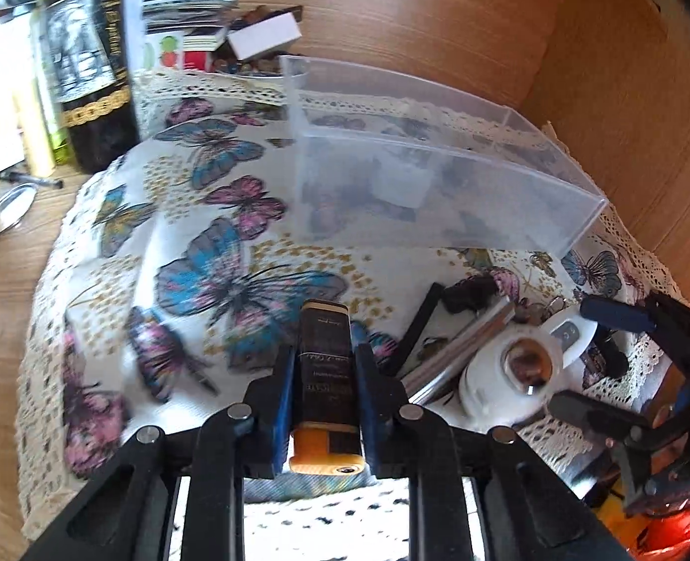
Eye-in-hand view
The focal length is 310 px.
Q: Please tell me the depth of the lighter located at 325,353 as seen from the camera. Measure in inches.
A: 4.5 in, roughly.
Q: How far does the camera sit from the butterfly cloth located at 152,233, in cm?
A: About 14.7 cm from the camera.
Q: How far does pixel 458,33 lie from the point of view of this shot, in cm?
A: Its depth is about 31.7 cm.
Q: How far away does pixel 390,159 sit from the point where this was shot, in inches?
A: About 5.1 in from the camera.
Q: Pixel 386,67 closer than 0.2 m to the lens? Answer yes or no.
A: No
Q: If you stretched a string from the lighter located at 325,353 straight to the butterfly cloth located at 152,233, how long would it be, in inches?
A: Estimated: 4.7 in.
